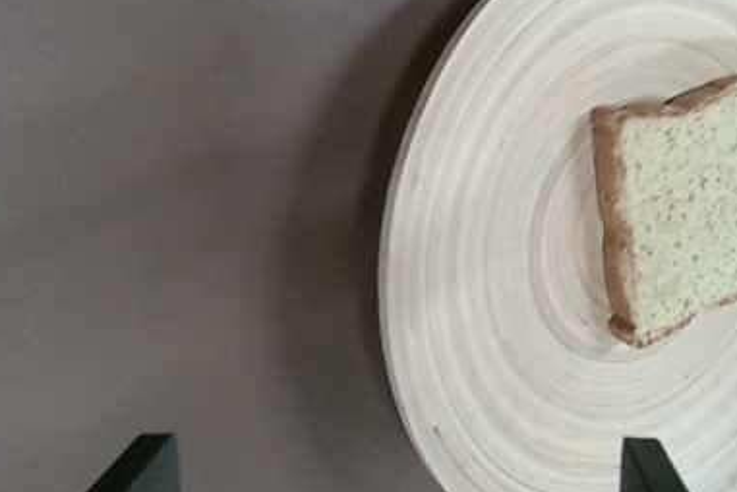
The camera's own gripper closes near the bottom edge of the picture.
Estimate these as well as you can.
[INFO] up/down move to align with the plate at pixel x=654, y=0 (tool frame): up by 5.3 in
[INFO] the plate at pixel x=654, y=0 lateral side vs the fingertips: right
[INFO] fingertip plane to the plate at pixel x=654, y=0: 7.2 in
